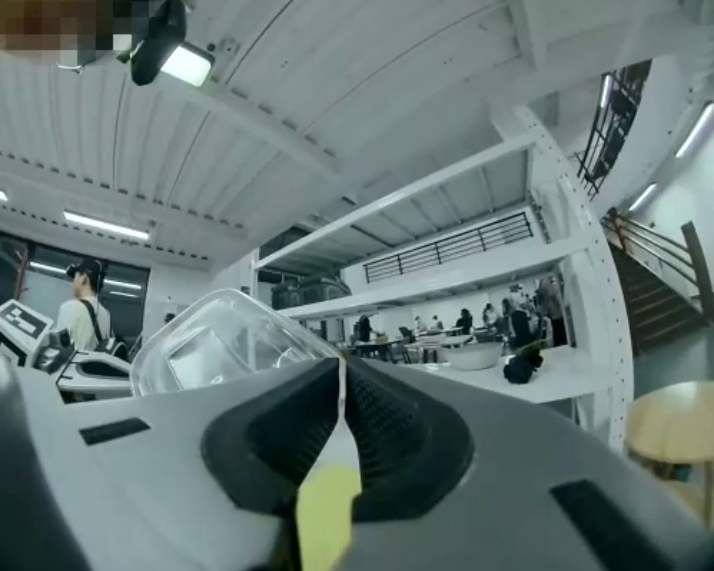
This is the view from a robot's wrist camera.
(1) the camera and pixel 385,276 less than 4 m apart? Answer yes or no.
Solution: No
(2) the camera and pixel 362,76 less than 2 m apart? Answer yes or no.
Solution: Yes
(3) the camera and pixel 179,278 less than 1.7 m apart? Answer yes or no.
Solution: No
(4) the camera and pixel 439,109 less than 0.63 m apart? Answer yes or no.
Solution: No
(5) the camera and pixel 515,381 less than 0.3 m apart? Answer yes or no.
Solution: No
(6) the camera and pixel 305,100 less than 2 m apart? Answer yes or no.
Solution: Yes
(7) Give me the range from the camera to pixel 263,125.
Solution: Pixel 263,125 sits about 1.24 m away.
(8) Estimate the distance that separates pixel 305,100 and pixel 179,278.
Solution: About 4.25 m apart.
